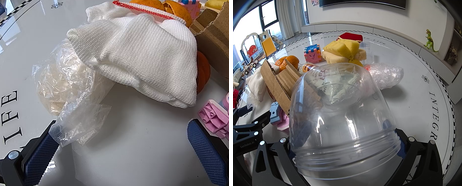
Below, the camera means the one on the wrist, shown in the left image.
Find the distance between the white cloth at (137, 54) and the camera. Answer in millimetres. 81 millimetres
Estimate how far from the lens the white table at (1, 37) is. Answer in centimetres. 20.4 centimetres
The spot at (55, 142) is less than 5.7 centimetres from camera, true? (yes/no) no
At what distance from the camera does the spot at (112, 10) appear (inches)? 3.9 inches
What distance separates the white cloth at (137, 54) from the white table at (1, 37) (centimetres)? 25.9 centimetres
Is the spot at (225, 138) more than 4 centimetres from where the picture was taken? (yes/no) yes
